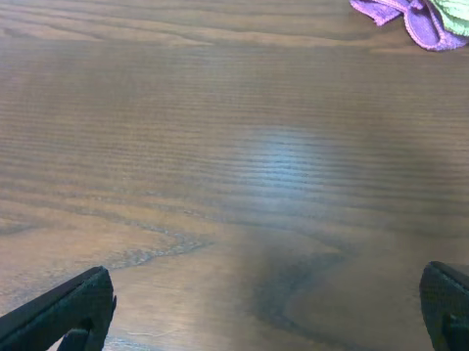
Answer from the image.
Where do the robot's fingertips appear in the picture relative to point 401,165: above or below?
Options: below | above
below
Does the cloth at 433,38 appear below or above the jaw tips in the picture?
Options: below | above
above
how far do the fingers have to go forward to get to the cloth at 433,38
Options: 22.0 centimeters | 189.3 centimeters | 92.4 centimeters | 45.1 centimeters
22.0 centimeters
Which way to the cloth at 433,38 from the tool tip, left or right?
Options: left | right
right
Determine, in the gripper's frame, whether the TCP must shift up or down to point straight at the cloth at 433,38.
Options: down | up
up
